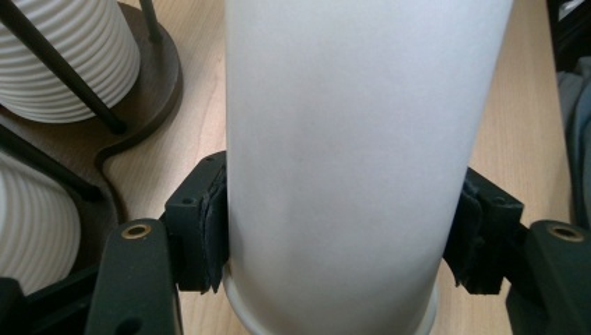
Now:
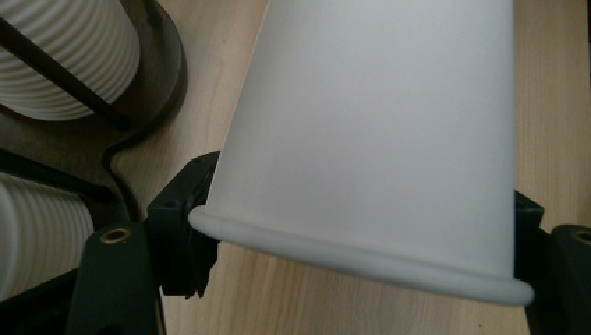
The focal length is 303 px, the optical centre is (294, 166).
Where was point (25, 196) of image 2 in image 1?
[17, 181]
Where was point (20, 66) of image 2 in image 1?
[26, 62]
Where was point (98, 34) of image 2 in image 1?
[103, 40]
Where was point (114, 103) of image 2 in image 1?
[113, 108]
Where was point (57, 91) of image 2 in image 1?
[60, 90]
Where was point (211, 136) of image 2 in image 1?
[202, 144]
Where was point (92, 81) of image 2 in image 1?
[95, 84]
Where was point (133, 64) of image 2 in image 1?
[132, 74]
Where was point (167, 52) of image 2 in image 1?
[166, 65]
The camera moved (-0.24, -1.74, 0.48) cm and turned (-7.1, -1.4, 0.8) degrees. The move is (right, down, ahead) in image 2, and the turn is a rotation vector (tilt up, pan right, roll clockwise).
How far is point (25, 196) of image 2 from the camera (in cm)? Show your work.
Same point in image 1: (17, 181)
Lens distortion: small
Corrected for the turn = (17, 181) rotated by (7.1, 1.4, -0.8) degrees = (30, 147)
Disparity in y = 147 - 196 = -49 px
Pixels from centre = 147 - 166 = -19 px
Depth = (focal length · move down - pixels from centre · move ahead) / disparity = (303 · (-1.74) - (-19) · 0.48) / (-49) = (-527.22 - (-9.12)) / (-49) = -518.1 / (-49) = 10.6 cm
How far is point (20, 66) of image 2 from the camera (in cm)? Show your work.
Same point in image 1: (26, 62)
Lens distortion: small
Corrected for the turn = (26, 62) rotated by (7.1, 1.4, -0.8) degrees = (24, 25)
Disparity in y = 25 - 66 = -41 px
Pixels from centre = 25 - 166 = -141 px
Depth = (focal length · move down - pixels from centre · move ahead) / disparity = (303 · (-1.74) - (-141) · 0.48) / (-41) = (-527.22 - (-67.68)) / (-41) = -459.54 / (-41) = 11.2 cm
